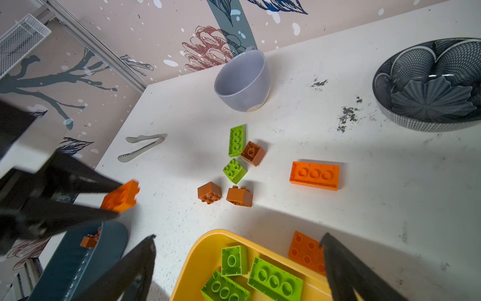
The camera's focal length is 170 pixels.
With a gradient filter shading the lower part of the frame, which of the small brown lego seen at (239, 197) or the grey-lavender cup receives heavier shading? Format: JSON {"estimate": "the small brown lego"}
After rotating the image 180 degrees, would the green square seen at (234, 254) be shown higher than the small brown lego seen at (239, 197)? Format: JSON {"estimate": "yes"}
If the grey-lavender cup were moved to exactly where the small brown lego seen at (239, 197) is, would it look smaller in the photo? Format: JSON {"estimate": "no"}
